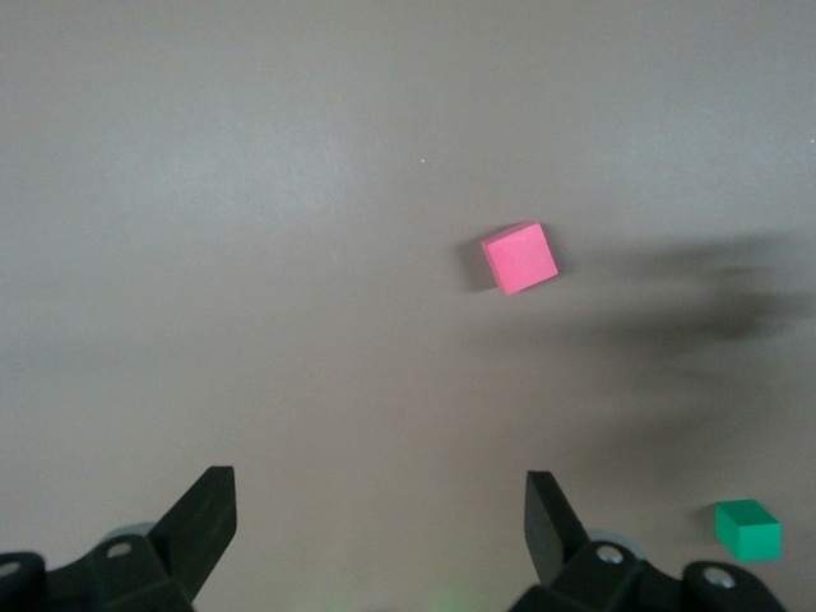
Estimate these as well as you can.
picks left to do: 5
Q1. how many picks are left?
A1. 5 picks

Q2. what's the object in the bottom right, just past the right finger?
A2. a green block

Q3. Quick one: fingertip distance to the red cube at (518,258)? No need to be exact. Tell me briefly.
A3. Around 399mm to the red cube at (518,258).

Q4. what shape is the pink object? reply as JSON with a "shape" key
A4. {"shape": "cube"}

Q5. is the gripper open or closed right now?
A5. The gripper is open.

